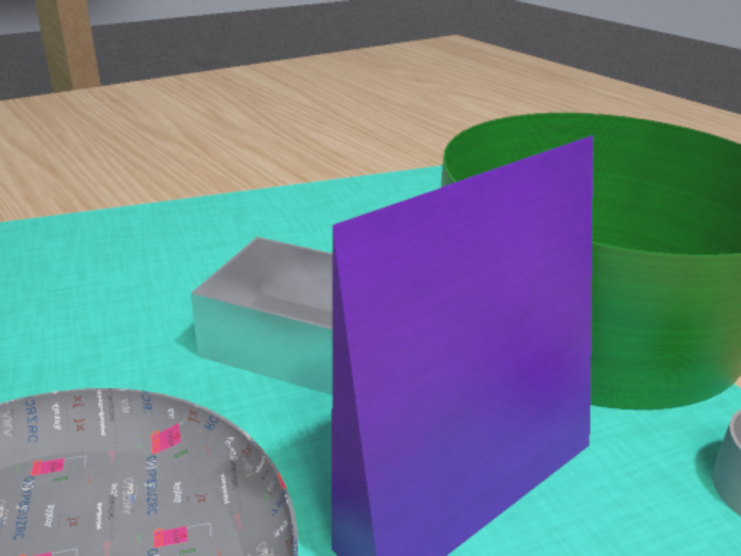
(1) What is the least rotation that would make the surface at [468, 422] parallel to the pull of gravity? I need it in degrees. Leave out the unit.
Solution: 12
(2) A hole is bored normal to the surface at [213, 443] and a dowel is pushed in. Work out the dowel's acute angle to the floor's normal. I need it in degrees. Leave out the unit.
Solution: 43
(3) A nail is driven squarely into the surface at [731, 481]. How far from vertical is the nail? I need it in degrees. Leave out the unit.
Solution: 89
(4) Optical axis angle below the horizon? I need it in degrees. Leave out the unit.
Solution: 31
